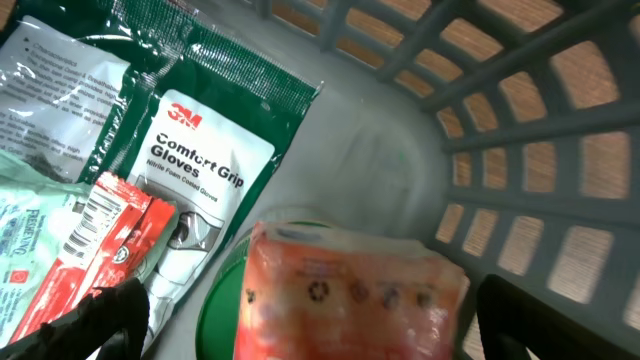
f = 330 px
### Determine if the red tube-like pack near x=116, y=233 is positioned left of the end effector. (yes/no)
yes

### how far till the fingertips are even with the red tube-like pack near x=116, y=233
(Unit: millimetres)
42 mm

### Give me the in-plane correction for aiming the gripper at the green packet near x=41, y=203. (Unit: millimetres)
118 mm to the left, 4 mm up

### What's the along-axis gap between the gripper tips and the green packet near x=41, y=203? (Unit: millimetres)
47 mm

